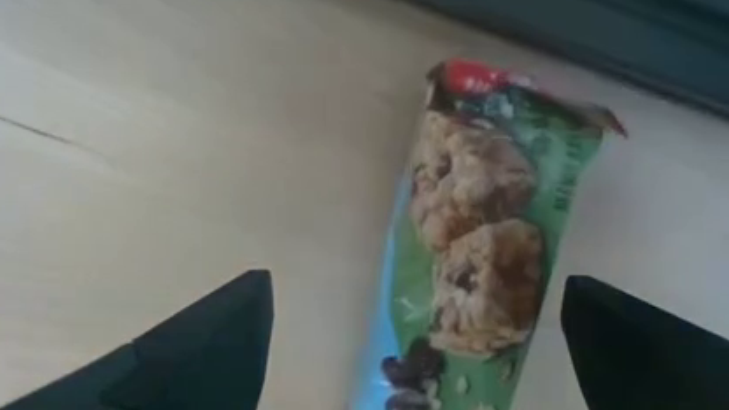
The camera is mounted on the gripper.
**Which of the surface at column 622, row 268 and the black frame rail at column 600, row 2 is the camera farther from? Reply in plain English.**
The surface at column 622, row 268.

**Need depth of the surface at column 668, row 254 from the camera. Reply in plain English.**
That's 125 mm.

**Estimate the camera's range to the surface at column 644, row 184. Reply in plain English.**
122 mm from the camera.

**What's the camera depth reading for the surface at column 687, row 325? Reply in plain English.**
81 mm from the camera.

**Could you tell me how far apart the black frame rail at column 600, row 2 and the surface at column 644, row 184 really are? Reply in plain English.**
About 42 mm.

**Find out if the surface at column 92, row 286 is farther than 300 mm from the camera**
No

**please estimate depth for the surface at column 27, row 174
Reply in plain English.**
Roughly 121 mm from the viewpoint.

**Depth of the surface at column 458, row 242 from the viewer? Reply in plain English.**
Roughly 109 mm from the viewpoint.

